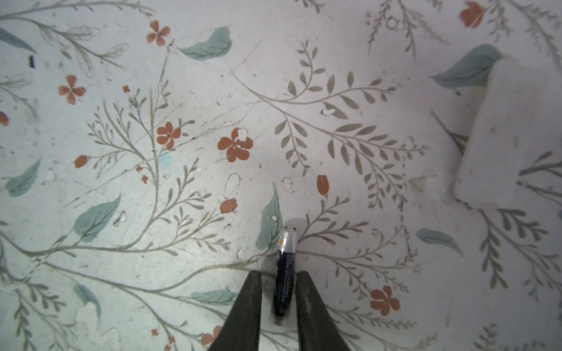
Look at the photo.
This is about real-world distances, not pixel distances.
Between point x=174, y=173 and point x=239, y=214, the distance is 0.039 meters.
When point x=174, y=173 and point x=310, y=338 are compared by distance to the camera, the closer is point x=310, y=338.
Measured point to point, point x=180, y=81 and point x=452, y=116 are 0.138 meters apart.
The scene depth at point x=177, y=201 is 0.103 meters.
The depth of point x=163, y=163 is 0.103 meters.
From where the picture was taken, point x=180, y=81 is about 0.102 meters away.
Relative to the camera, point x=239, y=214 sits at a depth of 0.101 meters.
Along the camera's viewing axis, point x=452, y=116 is 0.096 meters out.
